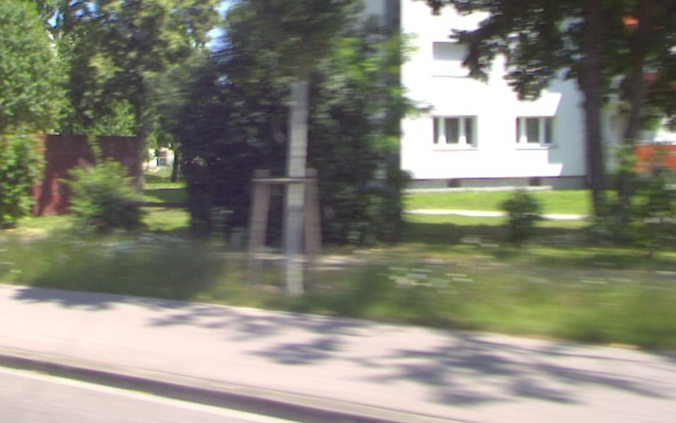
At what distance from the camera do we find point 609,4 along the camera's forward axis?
17578 mm

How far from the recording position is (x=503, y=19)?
18106 millimetres

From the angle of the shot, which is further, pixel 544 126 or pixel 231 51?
pixel 544 126

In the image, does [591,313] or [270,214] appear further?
[270,214]

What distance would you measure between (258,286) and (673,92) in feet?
43.3

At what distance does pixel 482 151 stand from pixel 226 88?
20.0 meters

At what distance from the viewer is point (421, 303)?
7660 millimetres

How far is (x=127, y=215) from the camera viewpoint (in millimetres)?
14964

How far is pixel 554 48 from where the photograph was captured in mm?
18906

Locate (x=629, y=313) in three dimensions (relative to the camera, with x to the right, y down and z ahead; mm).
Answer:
(2338, 783, 7137)

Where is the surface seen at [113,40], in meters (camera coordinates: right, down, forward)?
(-6.43, -4.73, 22.43)

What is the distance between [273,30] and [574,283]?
155 inches

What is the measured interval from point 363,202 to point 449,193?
56.8 feet

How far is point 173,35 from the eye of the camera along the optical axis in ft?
74.5

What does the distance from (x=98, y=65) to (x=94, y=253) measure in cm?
1271

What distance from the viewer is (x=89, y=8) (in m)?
22.9

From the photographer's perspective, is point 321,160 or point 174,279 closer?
point 174,279

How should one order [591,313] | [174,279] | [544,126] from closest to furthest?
1. [591,313]
2. [174,279]
3. [544,126]

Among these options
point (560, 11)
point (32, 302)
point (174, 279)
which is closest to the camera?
point (32, 302)

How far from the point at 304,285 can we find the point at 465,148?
23294 millimetres

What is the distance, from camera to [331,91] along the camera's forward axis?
1266 cm

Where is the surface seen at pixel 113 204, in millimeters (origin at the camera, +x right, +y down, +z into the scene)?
(-4285, -107, 14982)

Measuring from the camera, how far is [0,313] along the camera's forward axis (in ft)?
25.2
